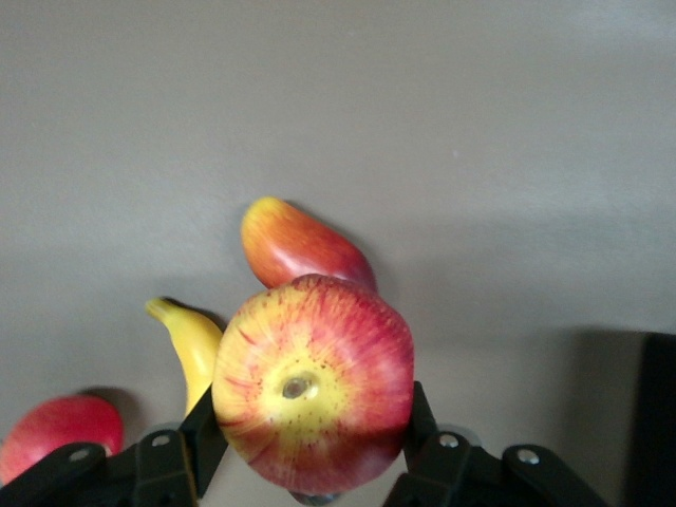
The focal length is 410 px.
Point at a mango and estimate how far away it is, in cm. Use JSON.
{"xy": [301, 243], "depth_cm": 28.7}
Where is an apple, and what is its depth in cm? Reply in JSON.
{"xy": [313, 386], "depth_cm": 12.1}
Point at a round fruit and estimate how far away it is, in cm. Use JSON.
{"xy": [59, 433], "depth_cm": 29.0}
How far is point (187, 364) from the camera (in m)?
0.315
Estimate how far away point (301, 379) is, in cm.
12.1
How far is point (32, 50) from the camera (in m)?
0.334
